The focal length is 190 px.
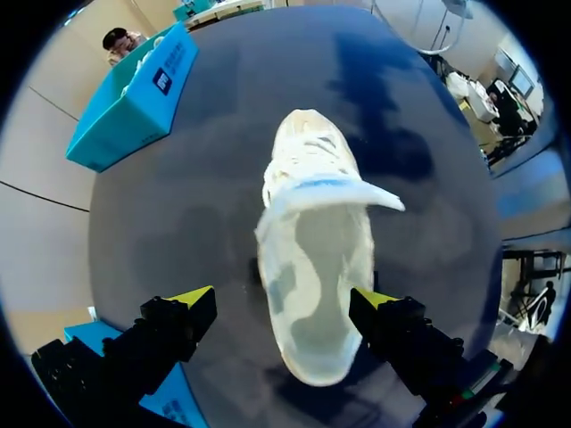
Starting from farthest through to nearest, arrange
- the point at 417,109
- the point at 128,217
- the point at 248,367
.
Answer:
the point at 128,217, the point at 417,109, the point at 248,367

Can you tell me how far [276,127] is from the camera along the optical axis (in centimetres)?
26.6

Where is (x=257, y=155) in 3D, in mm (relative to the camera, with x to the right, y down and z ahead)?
(-38, -91, 261)

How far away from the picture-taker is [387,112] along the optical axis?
247 millimetres

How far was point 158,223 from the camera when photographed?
26.6cm

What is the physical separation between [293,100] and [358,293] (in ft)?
0.99

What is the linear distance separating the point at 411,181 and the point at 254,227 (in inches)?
9.19

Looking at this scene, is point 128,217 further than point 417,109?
Yes

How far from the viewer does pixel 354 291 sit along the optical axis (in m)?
0.09

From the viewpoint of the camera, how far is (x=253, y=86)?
0.949 feet

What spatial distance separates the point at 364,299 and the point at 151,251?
32.0 cm

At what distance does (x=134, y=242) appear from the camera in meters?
0.27

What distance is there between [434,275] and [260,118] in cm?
36.0

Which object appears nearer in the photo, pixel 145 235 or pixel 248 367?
pixel 248 367

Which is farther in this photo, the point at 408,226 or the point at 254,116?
the point at 254,116

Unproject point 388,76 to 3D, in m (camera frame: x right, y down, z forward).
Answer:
(0.217, -0.295, 0.261)

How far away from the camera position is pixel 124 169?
12.08 inches

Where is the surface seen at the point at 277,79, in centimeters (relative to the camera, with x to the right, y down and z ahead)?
(-1.3, -26.2, 28.6)

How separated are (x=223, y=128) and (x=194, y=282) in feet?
0.81

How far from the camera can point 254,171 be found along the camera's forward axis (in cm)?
25.7

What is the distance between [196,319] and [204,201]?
8.42 inches

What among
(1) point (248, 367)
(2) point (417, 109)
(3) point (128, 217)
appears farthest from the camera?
(3) point (128, 217)

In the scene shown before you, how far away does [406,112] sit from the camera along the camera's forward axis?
243mm
